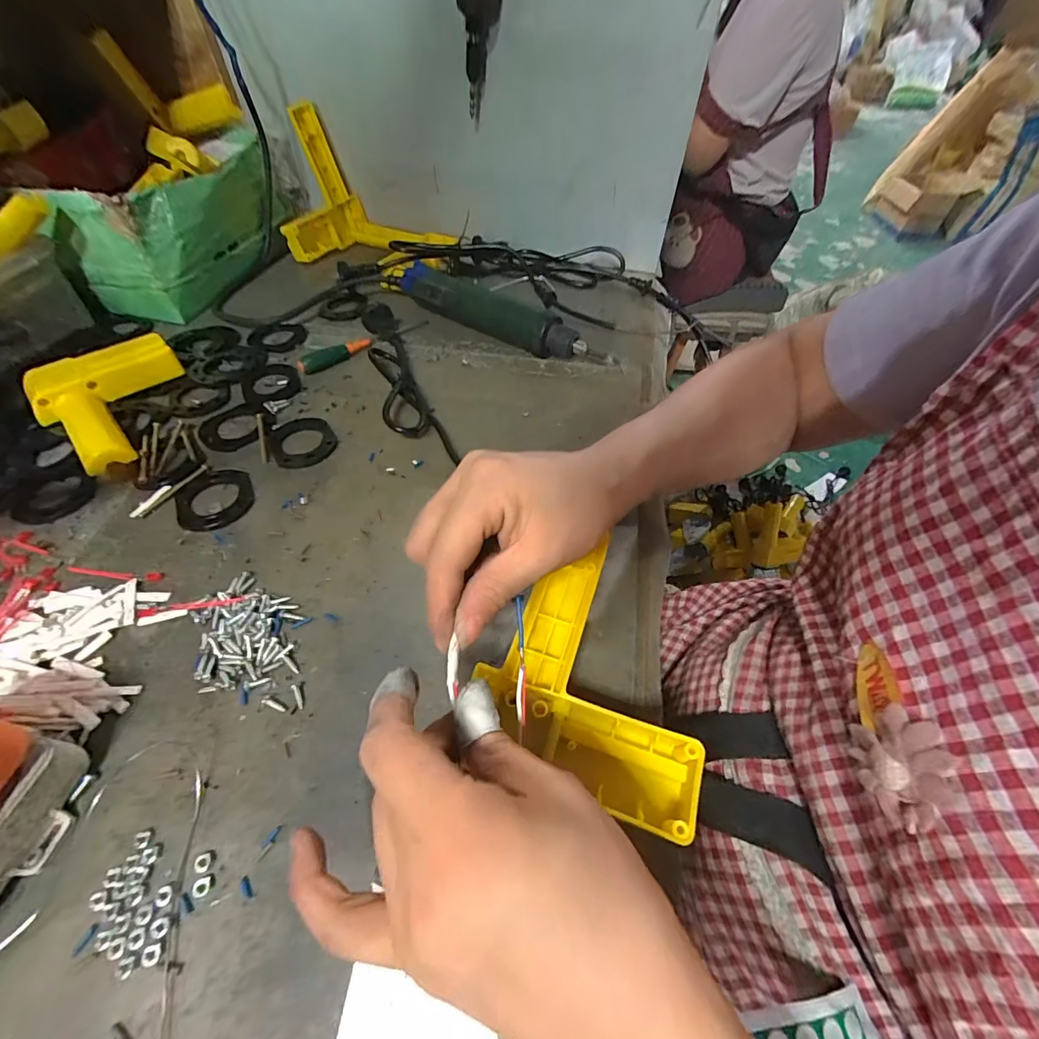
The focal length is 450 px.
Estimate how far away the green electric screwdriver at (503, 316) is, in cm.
48.1
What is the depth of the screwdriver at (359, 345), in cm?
46.7
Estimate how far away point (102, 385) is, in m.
0.369
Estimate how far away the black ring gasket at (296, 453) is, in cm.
37.9
